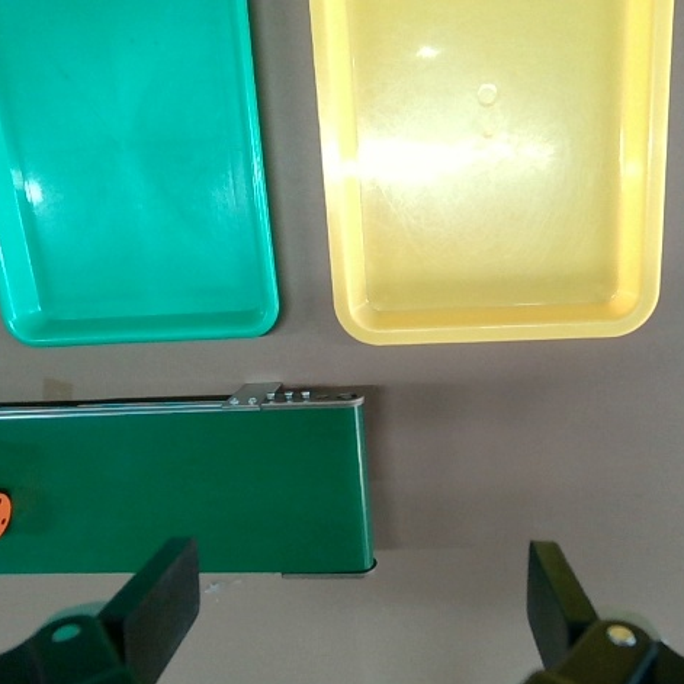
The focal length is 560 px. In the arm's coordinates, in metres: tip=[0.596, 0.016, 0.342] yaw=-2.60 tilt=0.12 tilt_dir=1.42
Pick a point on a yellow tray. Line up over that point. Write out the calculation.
Yellow tray: at (494, 129)
Going straight down, the gripper lands at: (417, 344)
Error right in the image ≈ 0.062 m
Error up in the image ≈ 0.174 m
Image right, in the arm's axes = (cos(yaw), sin(yaw)) = (cos(-2.60), sin(-2.60)) = (-0.857, -0.516)
Image up, in the arm's axes = (-sin(yaw), cos(yaw)) = (0.516, -0.857)
Move = error right * image right + error up * image up = 0.062 * (-0.857, -0.516) + 0.174 * (0.516, -0.857) = (0.037, -0.181) m
Goal = tip + move = (0.596, 0.016) + (0.037, -0.181) = (0.633, -0.165) m
Length of the move = sqrt(0.037^2 + (-0.181)^2) = 0.185 m
Already lined up (within 0.02 m)? 0.185 >= 0.02, so no
